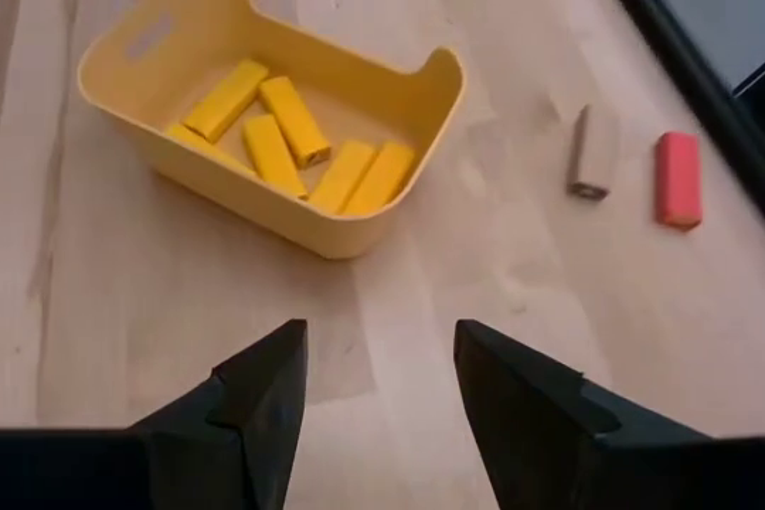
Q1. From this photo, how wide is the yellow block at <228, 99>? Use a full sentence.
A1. To fit around the yellow block at <228, 99>, the fingers should spread 2.6 cm.

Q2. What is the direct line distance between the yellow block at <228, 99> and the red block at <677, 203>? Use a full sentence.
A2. The distance of the yellow block at <228, 99> from the red block at <677, 203> is about 31.7 cm.

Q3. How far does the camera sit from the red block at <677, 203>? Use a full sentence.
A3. By my estimate, the red block at <677, 203> is 30.8 cm from the camera.

